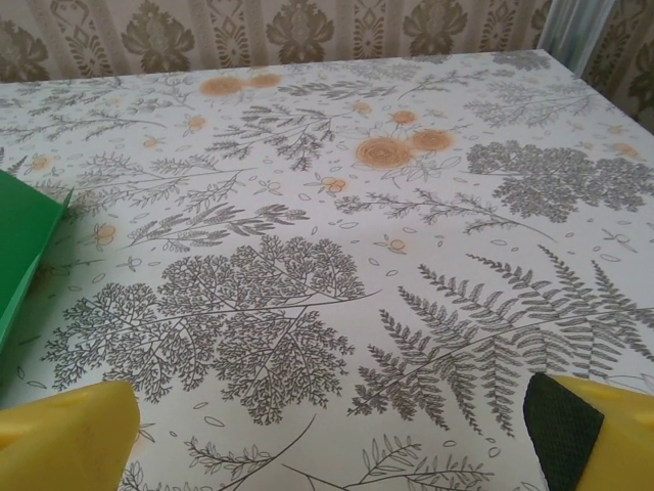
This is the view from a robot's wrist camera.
proximity winner the spot at pixel <399, 160> vs the spot at pixel <436, 223>: the spot at pixel <436, 223>
real distance the spot at pixel <427, 246> to the spot at pixel <56, 326>: 198 mm
viewer distance to the spot at pixel <56, 326>: 195 mm
farther object (the spot at pixel <520, 456> | the spot at pixel <112, 324>): the spot at pixel <112, 324>
farther item, the spot at pixel <591, 78> vs the spot at pixel <427, 246>: the spot at pixel <591, 78>
the spot at pixel <112, 324> to the spot at pixel <520, 456> dist: 190 mm
distance from the spot at pixel <436, 223> to the spot at pixel <399, 160>: 69 mm
